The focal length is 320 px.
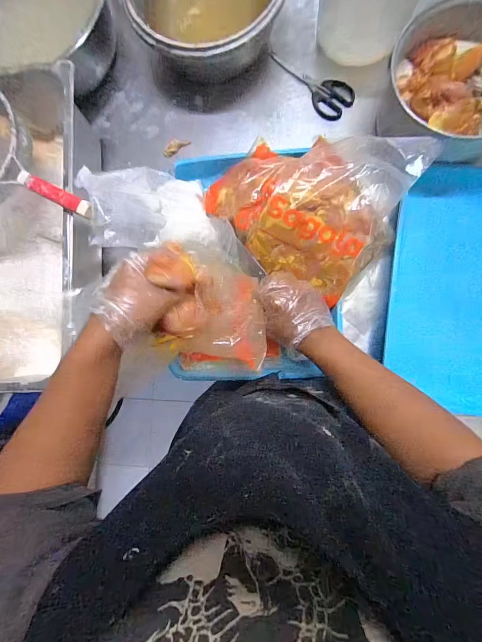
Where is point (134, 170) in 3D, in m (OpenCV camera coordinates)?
(-0.168, -0.237, 0.500)

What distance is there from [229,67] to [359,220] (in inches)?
16.95

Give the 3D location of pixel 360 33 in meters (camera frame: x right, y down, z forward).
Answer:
(0.222, -0.537, 0.592)

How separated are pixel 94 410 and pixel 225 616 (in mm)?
263

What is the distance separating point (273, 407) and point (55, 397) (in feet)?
0.788

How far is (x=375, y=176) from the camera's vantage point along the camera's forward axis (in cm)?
46.3

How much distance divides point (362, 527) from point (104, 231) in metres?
0.480

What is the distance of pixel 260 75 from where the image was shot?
2.082 ft

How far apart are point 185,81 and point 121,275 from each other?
1.697 feet

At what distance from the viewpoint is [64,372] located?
1.127ft

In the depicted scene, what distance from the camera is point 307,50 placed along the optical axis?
0.626 metres

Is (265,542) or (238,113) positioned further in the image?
(238,113)

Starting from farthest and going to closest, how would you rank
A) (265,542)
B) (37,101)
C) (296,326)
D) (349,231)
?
(37,101), (349,231), (296,326), (265,542)

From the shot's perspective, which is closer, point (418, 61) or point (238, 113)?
point (418, 61)

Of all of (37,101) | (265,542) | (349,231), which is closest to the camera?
(265,542)

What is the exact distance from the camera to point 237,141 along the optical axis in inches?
24.74

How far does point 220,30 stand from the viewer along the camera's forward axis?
0.641 meters

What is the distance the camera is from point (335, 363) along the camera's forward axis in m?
0.429

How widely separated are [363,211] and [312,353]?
235mm

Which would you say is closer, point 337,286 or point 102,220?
point 102,220

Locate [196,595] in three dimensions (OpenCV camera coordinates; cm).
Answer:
(-2.4, 14.5, 16.8)

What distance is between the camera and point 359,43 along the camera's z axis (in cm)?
59.7

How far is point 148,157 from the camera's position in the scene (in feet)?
2.091
